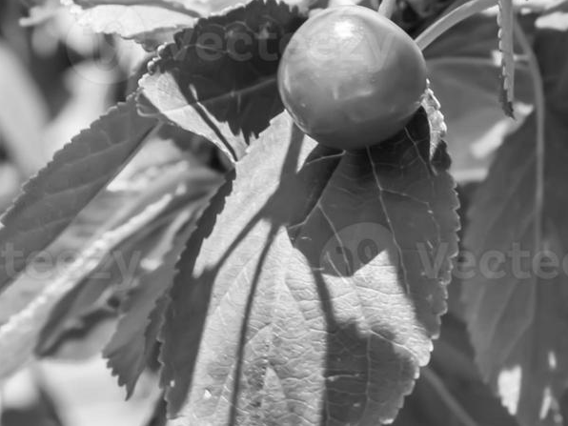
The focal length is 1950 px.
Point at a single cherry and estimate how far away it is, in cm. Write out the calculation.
Position in the image: (351, 76)
Edges: (279, 64), (424, 91)
Apparent size = sqrt((424 - 279)^2 + (91 - 64)^2) = 147 px
True size: about 2.0 cm
Distance = focal length * true size / apparent size = 1950 * 2.0 / 147 = 26.5 cm
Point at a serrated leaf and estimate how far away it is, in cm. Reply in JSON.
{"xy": [311, 303], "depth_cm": 26.7}
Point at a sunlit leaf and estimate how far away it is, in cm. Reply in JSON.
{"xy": [538, 266], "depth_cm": 32.1}
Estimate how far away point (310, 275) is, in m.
0.267
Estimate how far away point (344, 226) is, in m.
0.270
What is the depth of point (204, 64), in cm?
28.2
